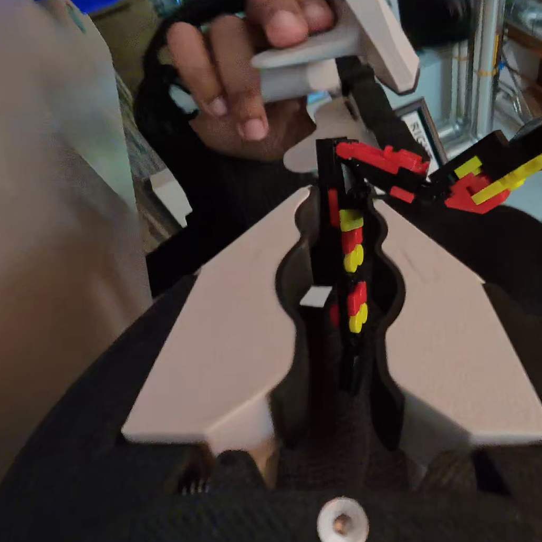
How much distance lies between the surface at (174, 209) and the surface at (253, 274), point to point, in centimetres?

Roughly 312.1 centimetres.

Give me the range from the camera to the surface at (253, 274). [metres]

It's roughly 0.099 metres from the lens.

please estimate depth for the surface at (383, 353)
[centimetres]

The surface at (383, 353) sits about 7.6 centimetres away.

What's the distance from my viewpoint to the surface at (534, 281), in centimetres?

28.6 centimetres from the camera.

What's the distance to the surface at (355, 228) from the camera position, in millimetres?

143 millimetres.

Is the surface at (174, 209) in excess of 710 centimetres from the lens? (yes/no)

no

